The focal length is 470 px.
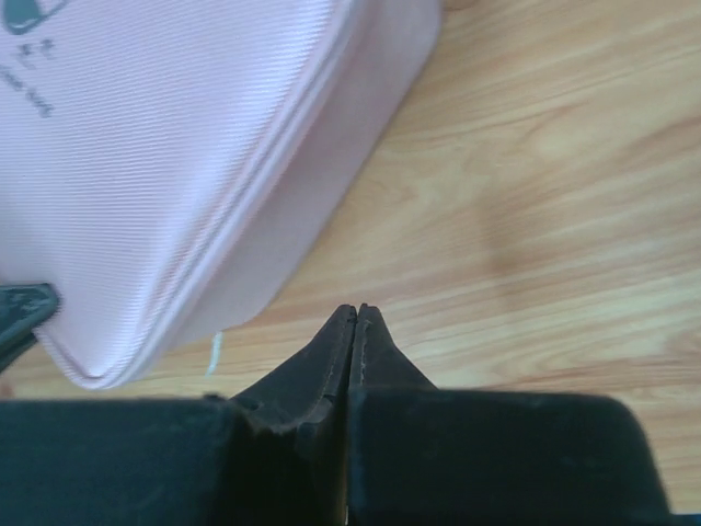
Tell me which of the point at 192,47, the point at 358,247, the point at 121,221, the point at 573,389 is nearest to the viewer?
the point at 192,47

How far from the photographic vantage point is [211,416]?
0.118 ft

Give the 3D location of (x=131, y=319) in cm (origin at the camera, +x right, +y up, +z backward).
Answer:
(-8.8, -2.3, -19.2)

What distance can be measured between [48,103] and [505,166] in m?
0.20

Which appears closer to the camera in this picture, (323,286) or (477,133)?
(477,133)

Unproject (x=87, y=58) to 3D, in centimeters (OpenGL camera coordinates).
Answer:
(-10.4, 8.1, -18.8)

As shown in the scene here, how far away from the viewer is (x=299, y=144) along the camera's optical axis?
0.16m

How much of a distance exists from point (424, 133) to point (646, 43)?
100 mm

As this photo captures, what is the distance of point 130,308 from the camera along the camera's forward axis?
0.629 feet

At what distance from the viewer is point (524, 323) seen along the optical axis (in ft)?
0.72

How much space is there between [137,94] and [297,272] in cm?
12.1

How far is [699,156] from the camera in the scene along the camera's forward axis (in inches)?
7.30

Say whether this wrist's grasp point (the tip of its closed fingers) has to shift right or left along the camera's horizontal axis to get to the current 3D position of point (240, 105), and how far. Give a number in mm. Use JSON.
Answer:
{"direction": "left", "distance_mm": 37}

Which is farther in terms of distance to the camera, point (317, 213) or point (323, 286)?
point (323, 286)

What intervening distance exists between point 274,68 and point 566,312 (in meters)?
0.16

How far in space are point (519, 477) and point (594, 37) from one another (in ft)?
0.72

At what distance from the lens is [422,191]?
0.23 meters

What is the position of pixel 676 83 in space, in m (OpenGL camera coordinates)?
(0.135, 0.074, -0.186)

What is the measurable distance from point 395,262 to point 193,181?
111 mm

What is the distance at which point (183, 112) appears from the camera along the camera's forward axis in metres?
0.17

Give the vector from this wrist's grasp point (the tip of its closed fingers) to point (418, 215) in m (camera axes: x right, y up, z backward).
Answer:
(0.034, 0.041, -0.085)

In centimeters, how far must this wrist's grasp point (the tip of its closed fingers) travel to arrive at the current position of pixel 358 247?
10.3

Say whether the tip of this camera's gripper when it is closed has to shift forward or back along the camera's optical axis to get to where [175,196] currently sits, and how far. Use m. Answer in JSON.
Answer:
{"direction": "forward", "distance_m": 0.024}

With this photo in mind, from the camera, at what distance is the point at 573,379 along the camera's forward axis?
8.39 inches

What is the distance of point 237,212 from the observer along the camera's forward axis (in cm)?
16.7

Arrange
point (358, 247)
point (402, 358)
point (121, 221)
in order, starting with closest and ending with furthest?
point (402, 358) < point (121, 221) < point (358, 247)

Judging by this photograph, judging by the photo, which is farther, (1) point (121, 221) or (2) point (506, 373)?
(2) point (506, 373)
